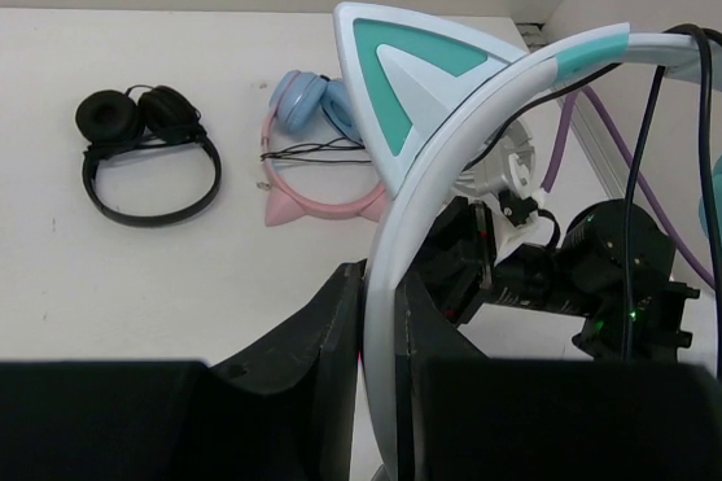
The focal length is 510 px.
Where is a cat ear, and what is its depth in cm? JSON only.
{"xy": [283, 209], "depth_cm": 63.1}
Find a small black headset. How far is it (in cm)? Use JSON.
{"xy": [112, 119], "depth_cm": 57.6}
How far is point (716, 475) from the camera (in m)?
0.029
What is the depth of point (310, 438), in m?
0.068
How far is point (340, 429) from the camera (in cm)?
10.0
